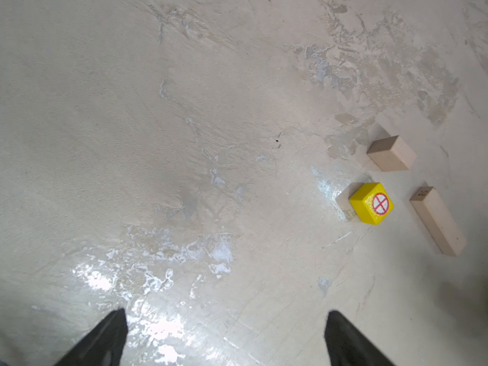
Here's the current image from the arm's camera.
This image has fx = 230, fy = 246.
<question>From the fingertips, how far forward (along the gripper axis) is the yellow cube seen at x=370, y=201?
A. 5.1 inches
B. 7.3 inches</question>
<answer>A</answer>
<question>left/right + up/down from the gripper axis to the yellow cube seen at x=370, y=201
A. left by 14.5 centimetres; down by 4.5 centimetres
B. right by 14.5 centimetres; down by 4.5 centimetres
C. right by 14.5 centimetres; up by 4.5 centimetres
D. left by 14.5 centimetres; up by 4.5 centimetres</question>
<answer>B</answer>
